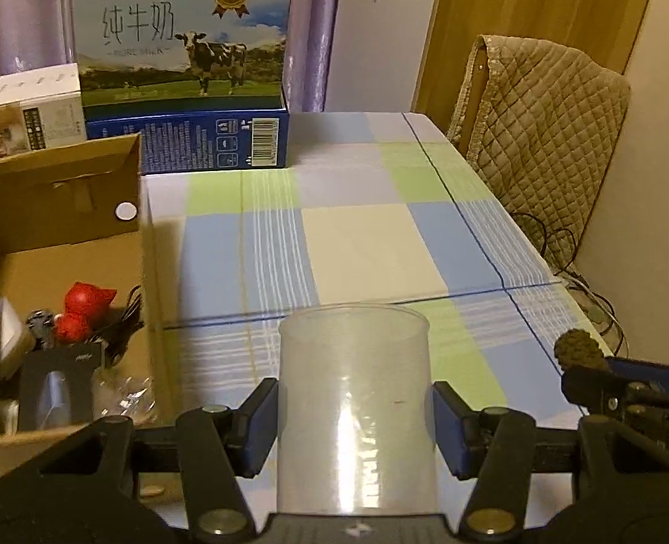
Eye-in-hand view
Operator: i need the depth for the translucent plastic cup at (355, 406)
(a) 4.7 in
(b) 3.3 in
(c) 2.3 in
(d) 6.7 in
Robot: a
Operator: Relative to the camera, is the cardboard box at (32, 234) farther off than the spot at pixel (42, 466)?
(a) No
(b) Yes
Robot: b
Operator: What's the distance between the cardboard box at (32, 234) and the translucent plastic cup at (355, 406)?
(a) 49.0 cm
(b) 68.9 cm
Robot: a
